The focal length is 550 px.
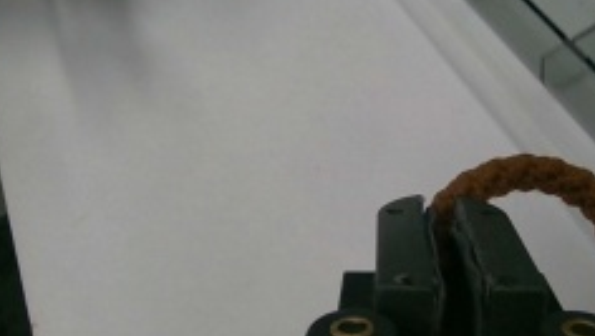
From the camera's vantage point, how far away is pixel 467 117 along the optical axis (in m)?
0.21

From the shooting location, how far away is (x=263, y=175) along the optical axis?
23.1 centimetres

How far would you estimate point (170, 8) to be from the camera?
301 millimetres

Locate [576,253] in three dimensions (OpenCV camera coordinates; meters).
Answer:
(0.093, 0.028, 0.170)

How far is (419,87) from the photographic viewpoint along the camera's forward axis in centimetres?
22.4

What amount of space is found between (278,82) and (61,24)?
0.478ft

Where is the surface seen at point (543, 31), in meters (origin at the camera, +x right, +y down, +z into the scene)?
(0.079, -0.044, 0.169)

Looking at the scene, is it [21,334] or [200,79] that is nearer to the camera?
[200,79]

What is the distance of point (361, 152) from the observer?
0.22 m

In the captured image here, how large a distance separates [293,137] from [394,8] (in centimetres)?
7.6

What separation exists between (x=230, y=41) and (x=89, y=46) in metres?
0.08

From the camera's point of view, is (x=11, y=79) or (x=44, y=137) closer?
(x=44, y=137)

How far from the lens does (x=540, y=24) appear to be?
6.54 inches

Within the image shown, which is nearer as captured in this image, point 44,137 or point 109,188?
point 109,188

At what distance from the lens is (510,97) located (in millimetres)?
206

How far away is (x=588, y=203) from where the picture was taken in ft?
0.29

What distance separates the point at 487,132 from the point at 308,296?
0.09m
